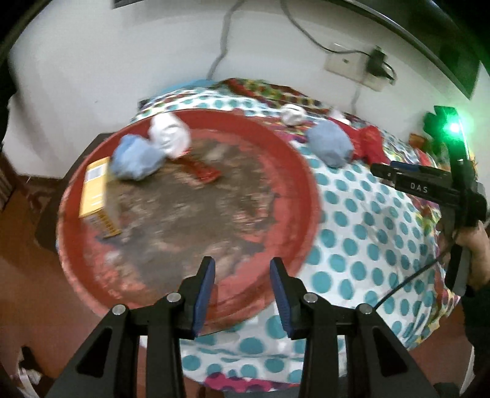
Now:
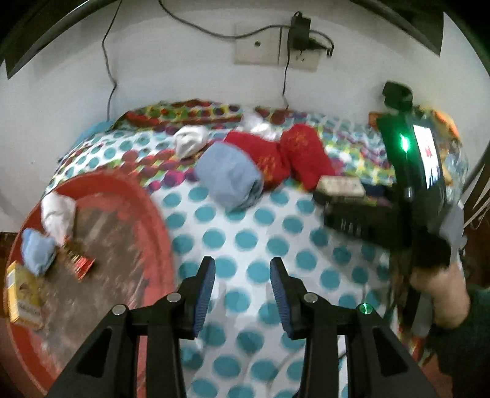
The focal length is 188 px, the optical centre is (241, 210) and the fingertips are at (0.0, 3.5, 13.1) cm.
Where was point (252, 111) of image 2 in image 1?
[337, 108]
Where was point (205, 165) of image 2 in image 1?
[319, 132]
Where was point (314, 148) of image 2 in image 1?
[379, 144]
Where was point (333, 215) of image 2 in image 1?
[402, 179]
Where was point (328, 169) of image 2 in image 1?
[384, 160]
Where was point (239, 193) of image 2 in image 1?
[341, 155]
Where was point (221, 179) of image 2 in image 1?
[329, 144]
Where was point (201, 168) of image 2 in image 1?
[314, 133]
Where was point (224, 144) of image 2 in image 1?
[332, 122]
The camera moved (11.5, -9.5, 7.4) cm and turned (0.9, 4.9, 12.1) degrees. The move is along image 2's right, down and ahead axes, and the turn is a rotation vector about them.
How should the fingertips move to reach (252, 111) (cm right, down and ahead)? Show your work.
In image 1: (337, 108)
Lens distortion: too large to triangulate
Depth ≈ 27.7 cm
Right of the camera ≈ 1.7 cm
Down from the camera ≈ -16.2 cm
Offset = (right, down, depth) - fingertips = (1.7, -16.2, 27.7) - (0.0, 3.5, 13.1) = (1.7, -19.7, 14.6) cm
Would the fingertips close on that exact spot? no
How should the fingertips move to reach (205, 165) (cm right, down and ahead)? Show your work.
In image 1: (319, 132)
Lens distortion: too large to triangulate
Depth ≈ 20.8 cm
Right of the camera ≈ -4.1 cm
Down from the camera ≈ -5.2 cm
Offset = (right, down, depth) - fingertips = (-4.1, -5.2, 20.8) - (0.0, 3.5, 13.1) = (-4.1, -8.7, 7.7) cm
Would the fingertips close on that exact spot? no
